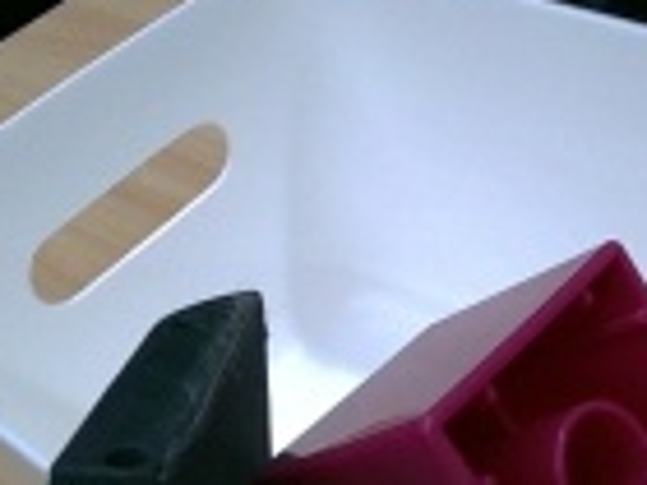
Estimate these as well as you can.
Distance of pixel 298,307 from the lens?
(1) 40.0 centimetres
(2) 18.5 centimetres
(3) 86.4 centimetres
1
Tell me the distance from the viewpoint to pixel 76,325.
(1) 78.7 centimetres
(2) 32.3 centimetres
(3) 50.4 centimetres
2
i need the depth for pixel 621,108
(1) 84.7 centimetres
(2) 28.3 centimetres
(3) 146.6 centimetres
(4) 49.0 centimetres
2
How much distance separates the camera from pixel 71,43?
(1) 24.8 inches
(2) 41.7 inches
1
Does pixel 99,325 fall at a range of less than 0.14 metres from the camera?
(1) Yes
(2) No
2
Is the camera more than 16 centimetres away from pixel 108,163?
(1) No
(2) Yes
2
